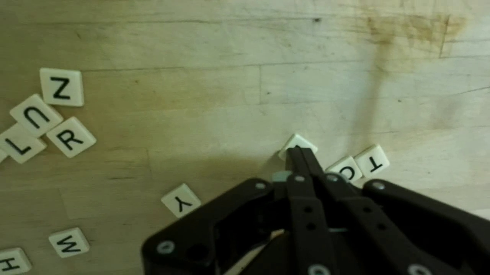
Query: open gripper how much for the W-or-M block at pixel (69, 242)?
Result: About 0.8 inches across.
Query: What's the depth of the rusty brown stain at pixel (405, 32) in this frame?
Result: Maybe 6.3 inches.
